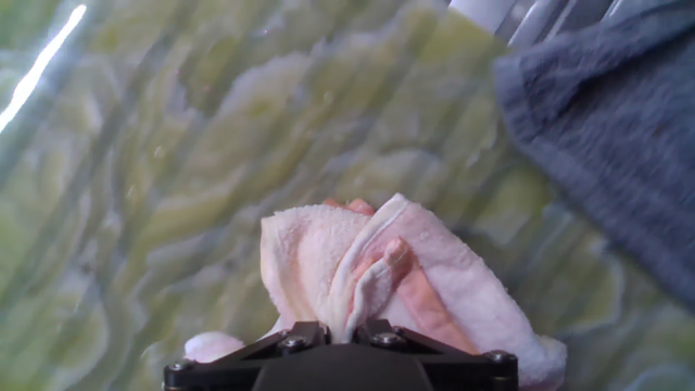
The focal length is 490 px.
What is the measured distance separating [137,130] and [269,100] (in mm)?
74

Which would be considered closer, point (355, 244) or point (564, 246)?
point (355, 244)

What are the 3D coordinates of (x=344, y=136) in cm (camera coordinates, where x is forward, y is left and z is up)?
(27.1, 0.3, 3.0)

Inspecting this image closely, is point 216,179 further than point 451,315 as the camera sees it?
Yes

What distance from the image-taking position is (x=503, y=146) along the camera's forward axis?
0.27 m

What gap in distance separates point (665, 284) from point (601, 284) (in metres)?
0.04

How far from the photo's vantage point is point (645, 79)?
265mm

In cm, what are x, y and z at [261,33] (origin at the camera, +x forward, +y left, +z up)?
(26.7, 4.9, 8.6)

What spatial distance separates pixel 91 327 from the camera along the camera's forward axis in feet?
0.90

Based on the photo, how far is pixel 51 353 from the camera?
276 millimetres

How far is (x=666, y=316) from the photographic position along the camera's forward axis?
0.28 meters

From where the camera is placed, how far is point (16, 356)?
0.905 feet

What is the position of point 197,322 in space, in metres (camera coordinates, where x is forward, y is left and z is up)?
(0.276, 0.086, -0.073)

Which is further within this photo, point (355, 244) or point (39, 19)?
point (39, 19)

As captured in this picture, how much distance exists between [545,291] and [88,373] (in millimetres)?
260

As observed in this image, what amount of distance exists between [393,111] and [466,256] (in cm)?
10.1

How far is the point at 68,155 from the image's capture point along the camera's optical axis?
0.885 feet

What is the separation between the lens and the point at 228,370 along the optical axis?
114 mm

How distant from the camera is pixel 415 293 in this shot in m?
0.19

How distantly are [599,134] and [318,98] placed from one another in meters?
0.15

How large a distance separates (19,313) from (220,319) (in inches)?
4.43
